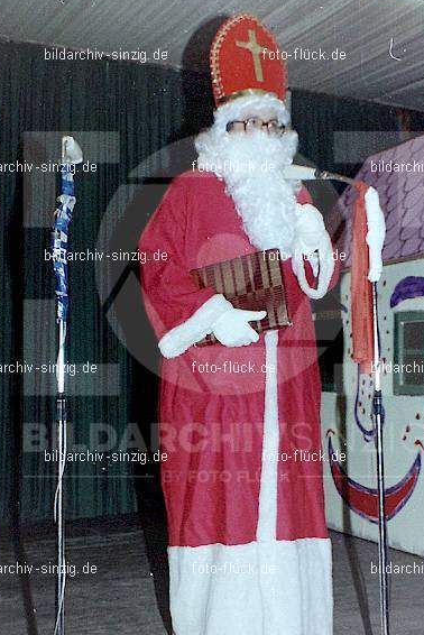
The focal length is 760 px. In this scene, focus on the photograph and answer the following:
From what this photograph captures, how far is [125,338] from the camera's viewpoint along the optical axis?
5.41m

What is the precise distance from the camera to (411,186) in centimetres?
438

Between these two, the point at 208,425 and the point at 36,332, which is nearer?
the point at 208,425

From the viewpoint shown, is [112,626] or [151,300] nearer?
[151,300]

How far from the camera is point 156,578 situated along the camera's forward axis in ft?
11.8

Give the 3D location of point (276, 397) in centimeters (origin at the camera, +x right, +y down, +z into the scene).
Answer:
(20, 25, 237)

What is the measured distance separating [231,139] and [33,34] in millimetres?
3251

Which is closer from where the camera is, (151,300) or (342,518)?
(151,300)

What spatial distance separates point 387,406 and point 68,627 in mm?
1947

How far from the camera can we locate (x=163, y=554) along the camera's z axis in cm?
407

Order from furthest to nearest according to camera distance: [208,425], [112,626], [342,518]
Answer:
1. [342,518]
2. [112,626]
3. [208,425]

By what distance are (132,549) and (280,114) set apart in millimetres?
2691

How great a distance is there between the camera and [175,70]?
5.69 meters

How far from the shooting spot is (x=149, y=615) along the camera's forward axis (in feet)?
9.87

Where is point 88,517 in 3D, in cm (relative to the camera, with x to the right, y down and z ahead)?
(-85, 137, 524)

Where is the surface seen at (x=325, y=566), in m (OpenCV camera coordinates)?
(0.36, 0.78, 2.39)

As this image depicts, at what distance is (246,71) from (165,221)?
57 centimetres

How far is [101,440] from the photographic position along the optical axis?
17.4 ft

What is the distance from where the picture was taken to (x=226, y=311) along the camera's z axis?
7.42 feet

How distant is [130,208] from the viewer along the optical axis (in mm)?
5454

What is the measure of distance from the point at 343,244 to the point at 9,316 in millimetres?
2243

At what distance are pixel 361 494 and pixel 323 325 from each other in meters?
1.02

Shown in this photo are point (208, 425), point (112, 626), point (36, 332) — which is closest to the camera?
point (208, 425)
